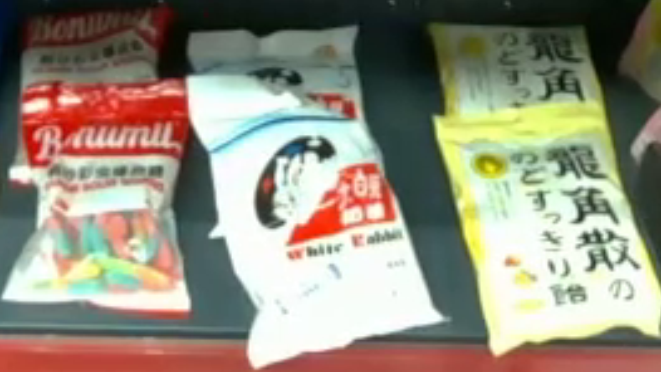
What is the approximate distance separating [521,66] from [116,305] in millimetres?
369

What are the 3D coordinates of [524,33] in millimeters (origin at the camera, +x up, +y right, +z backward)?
(124, 157, -698)

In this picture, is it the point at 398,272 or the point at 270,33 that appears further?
the point at 270,33

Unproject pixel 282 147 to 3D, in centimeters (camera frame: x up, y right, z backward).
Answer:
(2.5, -3.4, -56.4)

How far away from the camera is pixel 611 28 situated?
2.373ft

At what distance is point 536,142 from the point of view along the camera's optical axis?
25.19 inches

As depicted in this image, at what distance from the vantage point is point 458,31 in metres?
0.70

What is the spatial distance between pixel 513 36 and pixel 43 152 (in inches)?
15.19

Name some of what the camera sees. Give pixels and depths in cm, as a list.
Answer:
- white packet (315, 202): 56.3 cm
- yellow packet (544, 214): 60.2 cm

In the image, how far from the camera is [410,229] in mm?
611

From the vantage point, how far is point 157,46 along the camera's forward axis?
26.14 inches

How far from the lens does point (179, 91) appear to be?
625 mm

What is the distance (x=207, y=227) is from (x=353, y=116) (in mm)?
137

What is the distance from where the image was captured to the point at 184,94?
2.047ft

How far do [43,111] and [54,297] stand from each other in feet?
0.48

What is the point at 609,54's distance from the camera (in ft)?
2.34

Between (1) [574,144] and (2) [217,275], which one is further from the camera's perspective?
(1) [574,144]
